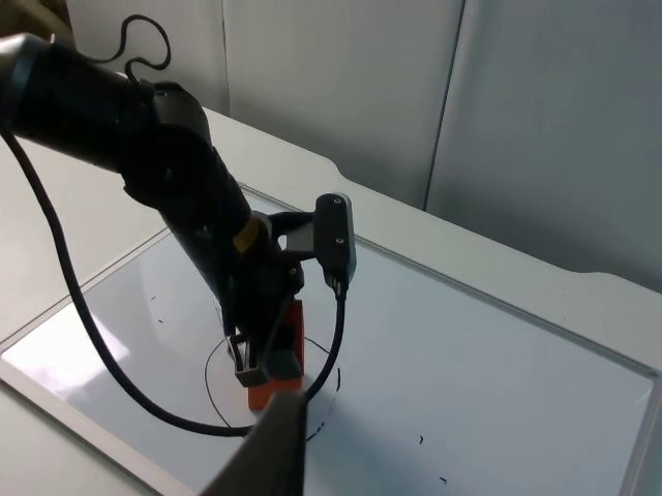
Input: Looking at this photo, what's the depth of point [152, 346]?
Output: 25.4in
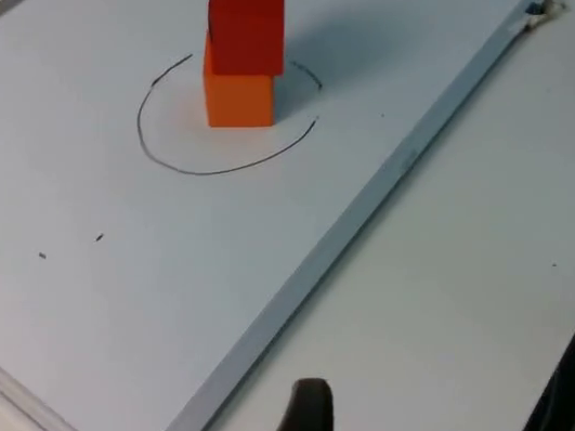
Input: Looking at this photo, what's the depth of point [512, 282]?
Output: 17.3in
